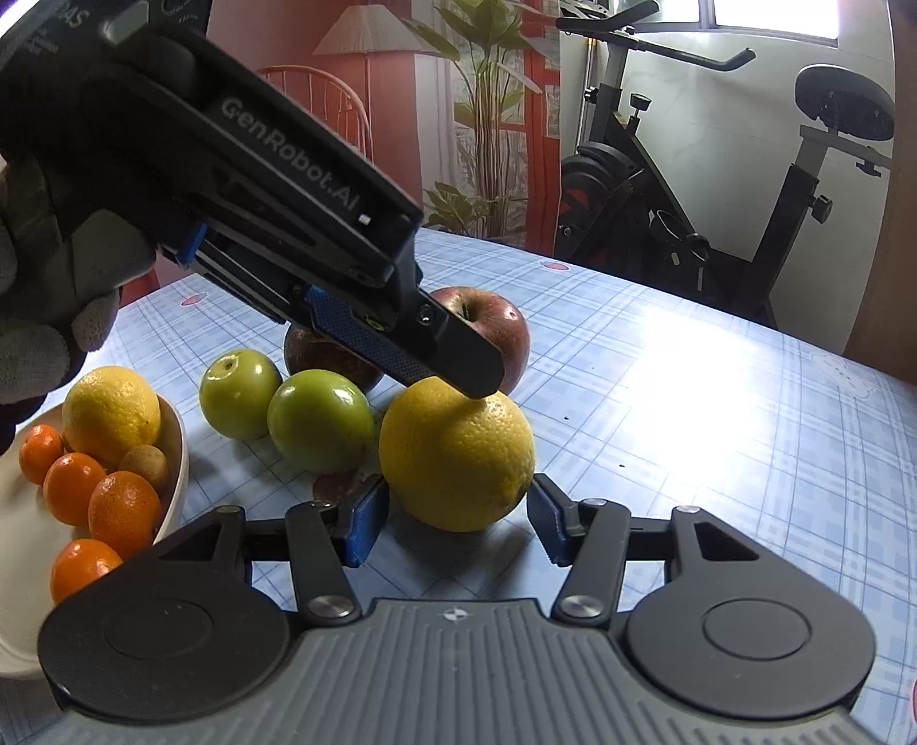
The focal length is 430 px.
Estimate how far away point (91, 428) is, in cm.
15.1
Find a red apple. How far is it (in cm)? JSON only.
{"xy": [485, 311], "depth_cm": 20.1}
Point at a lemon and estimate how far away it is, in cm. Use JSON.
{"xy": [457, 459], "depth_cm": 12.1}
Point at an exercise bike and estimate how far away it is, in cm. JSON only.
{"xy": [622, 223], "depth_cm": 99.8}
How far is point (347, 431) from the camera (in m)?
0.17
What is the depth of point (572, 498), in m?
0.17
